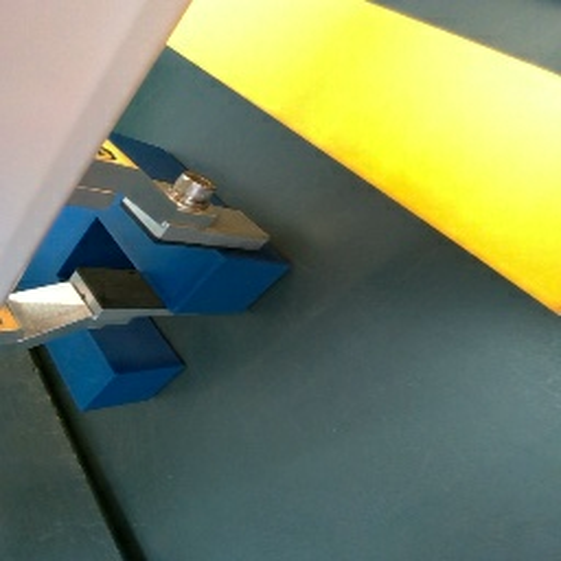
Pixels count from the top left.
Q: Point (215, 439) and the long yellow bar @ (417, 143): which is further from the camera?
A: Of point (215, 439) and the long yellow bar @ (417, 143), the one farther from the camera is point (215, 439).
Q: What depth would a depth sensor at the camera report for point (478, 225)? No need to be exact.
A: Measured from the camera, point (478, 225) is 8 centimetres away.
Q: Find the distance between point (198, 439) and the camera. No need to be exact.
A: In camera coordinates, point (198, 439) has a depth of 17 centimetres.
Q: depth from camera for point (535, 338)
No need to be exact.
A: The distance from the camera to point (535, 338) comes out to 11 centimetres.
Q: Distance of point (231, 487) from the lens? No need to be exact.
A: Point (231, 487) has a depth from the camera of 16 centimetres.
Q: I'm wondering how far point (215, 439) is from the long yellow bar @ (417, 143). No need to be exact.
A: distance from the long yellow bar @ (417, 143) to point (215, 439) is roughly 14 centimetres
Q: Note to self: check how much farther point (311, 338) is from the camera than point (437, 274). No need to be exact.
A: Depth-wise, point (311, 338) exceeds point (437, 274) by 2 centimetres.
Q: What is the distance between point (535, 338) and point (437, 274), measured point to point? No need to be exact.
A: Straight-line distance, point (535, 338) to point (437, 274): 3 centimetres.
